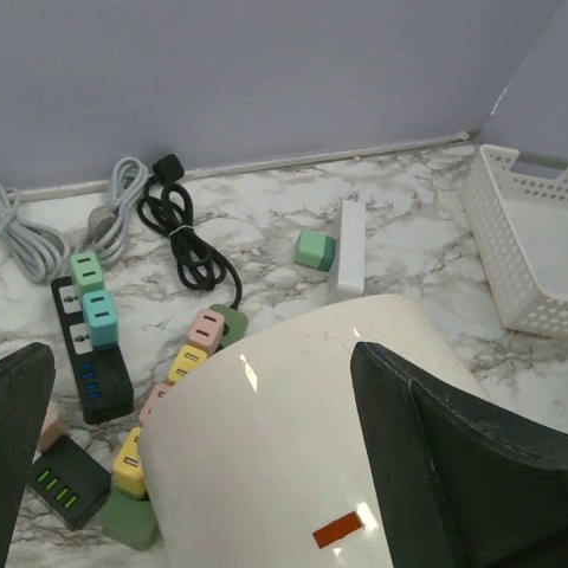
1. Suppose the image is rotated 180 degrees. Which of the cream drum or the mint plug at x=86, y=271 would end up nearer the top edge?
The cream drum.
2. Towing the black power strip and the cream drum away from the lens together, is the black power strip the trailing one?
No.
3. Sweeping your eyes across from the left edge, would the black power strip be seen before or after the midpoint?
Before.
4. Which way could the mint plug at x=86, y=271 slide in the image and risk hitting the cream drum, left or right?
Right.
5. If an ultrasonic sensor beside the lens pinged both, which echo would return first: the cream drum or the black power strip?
The cream drum.
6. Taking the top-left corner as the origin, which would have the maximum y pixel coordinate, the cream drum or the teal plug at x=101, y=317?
The cream drum.
